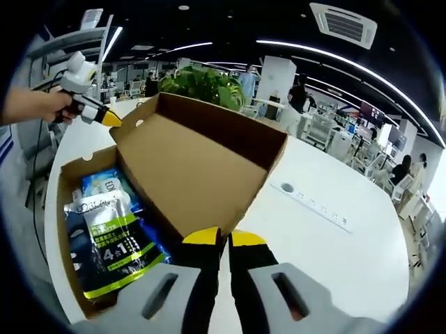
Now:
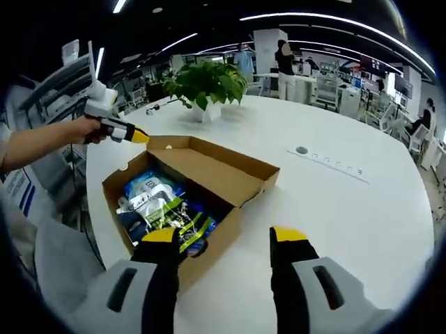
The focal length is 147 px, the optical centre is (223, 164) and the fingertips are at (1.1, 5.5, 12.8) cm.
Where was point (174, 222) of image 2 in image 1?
[120, 245]
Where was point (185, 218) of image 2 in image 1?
[133, 244]
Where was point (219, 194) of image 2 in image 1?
[175, 225]
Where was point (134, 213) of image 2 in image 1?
[80, 216]
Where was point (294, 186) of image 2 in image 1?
[272, 227]
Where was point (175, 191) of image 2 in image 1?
[132, 203]
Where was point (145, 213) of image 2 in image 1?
[92, 222]
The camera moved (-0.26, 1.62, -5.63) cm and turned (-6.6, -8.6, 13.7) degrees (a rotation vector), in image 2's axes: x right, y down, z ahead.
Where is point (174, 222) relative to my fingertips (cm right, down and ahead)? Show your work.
In image 1: (120, 245)
Lens distortion: too large to triangulate
Depth ≈ 20.9 cm
Right of the camera ≈ -7.7 cm
Down from the camera ≈ 9.1 cm
Offset = (right, down, depth) − fingertips = (-7.7, 9.1, 20.9) − (1.1, 5.5, 12.8) = (-8.8, 3.6, 8.1) cm
Between the fingers? no
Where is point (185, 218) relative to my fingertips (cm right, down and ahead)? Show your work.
In image 1: (133, 244)
Lens distortion: too large to triangulate
Depth ≈ 21.6 cm
Right of the camera ≈ -6.1 cm
Down from the camera ≈ 8.6 cm
Offset = (right, down, depth) − fingertips = (-6.1, 8.6, 21.6) − (1.1, 5.5, 12.8) = (-7.2, 3.1, 8.8) cm
Between the fingers? no
